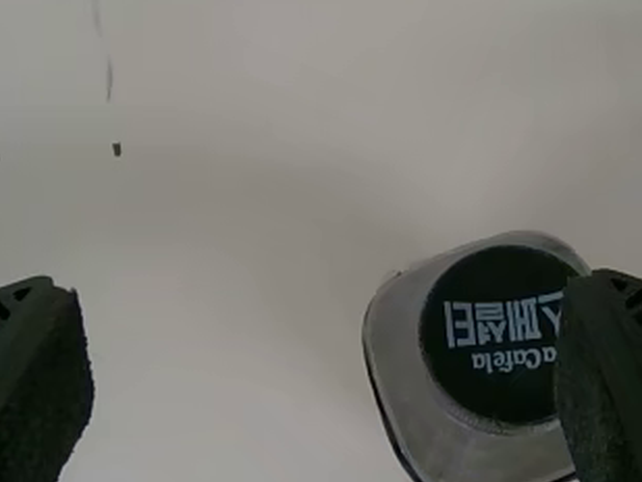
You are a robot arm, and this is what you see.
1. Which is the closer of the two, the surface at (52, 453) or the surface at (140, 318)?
surface at (52, 453)
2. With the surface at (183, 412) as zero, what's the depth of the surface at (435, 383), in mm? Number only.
-173
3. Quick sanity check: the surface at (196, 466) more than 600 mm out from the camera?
no
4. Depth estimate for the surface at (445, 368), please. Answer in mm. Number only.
166
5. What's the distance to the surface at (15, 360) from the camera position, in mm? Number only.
103
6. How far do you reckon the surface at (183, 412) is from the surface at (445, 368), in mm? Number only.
197
